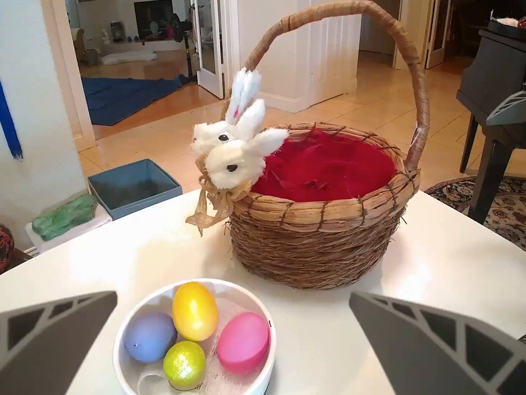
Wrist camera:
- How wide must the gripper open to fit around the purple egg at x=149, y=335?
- 4.4 centimetres
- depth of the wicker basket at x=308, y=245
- 35.1 centimetres
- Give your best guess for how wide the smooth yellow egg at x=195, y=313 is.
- 3.9 centimetres
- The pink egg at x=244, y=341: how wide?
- 4.1 centimetres
